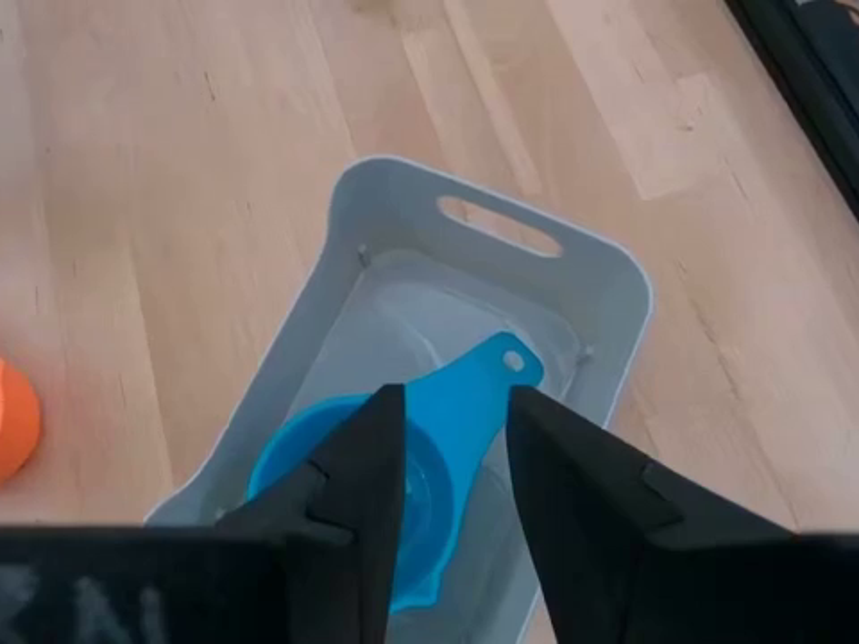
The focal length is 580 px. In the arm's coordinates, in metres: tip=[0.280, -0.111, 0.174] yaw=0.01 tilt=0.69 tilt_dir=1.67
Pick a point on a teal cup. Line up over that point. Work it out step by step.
Teal cup: at (428, 455)
Going straight down, the gripper lands at: (448, 474)
Gap right in the image ≈ -0.008 m
Gap up in the image ≈ 0.008 m
Image right, in the arm's axes = (cos(yaw), sin(yaw)) = (cos(0.01), sin(0.01)) = (1.000, 0.010)
Image up, in the arm's axes = (-sin(yaw), cos(yaw)) = (-0.010, 1.000)
Move = gap right * image right + gap up * image up = -0.008 * (1.000, 0.010) + 0.008 * (-0.010, 1.000) = (-0.008, 0.008) m
Goal = tip + move = (0.280, -0.111) + (-0.008, 0.008) = (0.272, -0.103) m
Distance to move = sqrt((-0.008)^2 + 0.008^2) = 0.011 m
Lined up to begin with (within 0.02 m)? 0.011 < 0.02, so yes
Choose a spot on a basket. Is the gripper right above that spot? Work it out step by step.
Basket: at (580, 269)
Going straight down, the gripper lands at: (448, 474)
Gap right in the image ≈ 0.060 m
Gap up in the image ≈ 0.086 m
Image right, in the arm's axes = (cos(yaw), sin(yaw)) = (cos(0.01), sin(0.01)) = (1.000, 0.010)
Image up, in the arm's axes = (-sin(yaw), cos(yaw)) = (-0.010, 1.000)
Move = gap right * image right + gap up * image up = 0.060 * (1.000, 0.010) + 0.086 * (-0.010, 1.000) = (0.059, 0.087) m
Goal = tip + move = (0.280, -0.111) + (0.059, 0.087) = (0.339, -0.024) m
Distance to move = sqrt(0.059^2 + 0.087^2) = 0.105 m
Lined up (within 0.02 m)? 0.105 >= 0.02, so no
